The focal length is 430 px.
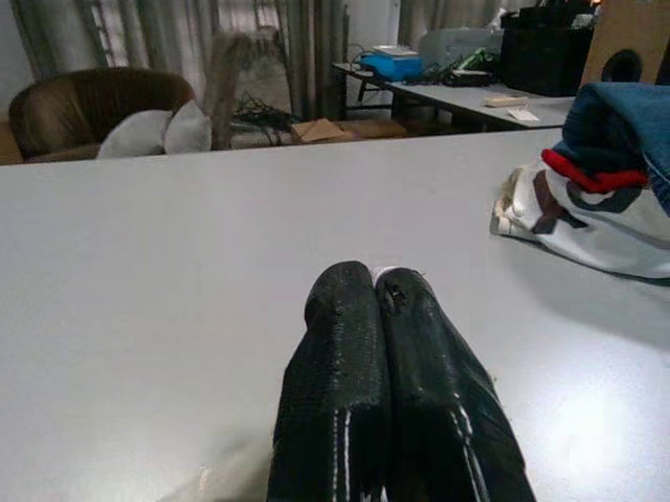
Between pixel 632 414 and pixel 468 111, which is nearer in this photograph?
pixel 632 414

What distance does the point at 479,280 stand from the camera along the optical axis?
0.359 m

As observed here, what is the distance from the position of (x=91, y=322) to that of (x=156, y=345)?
0.206ft

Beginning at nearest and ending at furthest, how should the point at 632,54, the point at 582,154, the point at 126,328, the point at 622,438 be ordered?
1. the point at 622,438
2. the point at 126,328
3. the point at 582,154
4. the point at 632,54

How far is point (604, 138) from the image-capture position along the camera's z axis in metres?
0.420

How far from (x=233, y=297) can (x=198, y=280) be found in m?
0.044

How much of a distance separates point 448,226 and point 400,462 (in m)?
0.412

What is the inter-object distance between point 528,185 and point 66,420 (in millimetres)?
461

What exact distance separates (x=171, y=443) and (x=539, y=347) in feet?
0.767

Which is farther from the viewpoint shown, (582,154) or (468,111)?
(468,111)

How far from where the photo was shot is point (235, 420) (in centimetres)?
23.5

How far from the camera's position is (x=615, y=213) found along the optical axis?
372 mm

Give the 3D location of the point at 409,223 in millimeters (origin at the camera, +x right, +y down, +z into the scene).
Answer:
(76, -30, 460)

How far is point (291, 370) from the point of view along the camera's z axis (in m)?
0.066

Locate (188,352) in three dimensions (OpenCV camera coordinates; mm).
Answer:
(-99, 68, 283)

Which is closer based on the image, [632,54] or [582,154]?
[582,154]

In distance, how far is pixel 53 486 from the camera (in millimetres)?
204

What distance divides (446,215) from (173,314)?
30.3cm

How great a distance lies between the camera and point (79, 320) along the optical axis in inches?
12.38

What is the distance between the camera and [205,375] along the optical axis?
0.868 ft

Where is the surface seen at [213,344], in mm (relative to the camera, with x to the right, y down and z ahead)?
(-85, 64, 290)

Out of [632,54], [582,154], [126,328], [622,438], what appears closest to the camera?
[622,438]

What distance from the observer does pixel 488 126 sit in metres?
0.997
